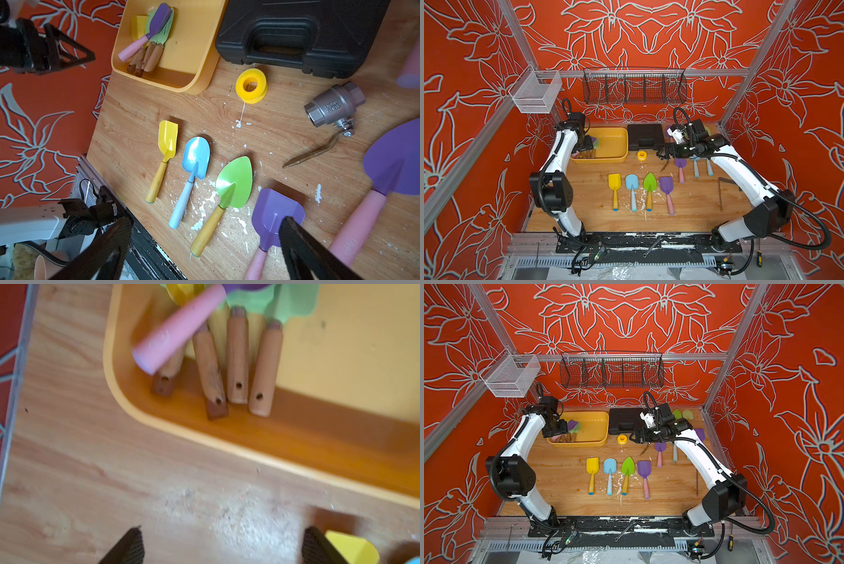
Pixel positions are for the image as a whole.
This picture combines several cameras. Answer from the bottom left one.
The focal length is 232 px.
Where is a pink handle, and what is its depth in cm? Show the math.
Position in the image: (179, 326)
Edges: (138, 365), (224, 288)
Apparent size = √((224 − 138)² + (365 − 288)²) = 115 px
Physical size ≈ 10.3 cm
Depth = focal length × physical size ÷ apparent size = 232 × 10.3 ÷ 115 = 20.8 cm
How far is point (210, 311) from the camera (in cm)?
21.4
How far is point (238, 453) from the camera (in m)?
0.19
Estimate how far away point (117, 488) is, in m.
0.27
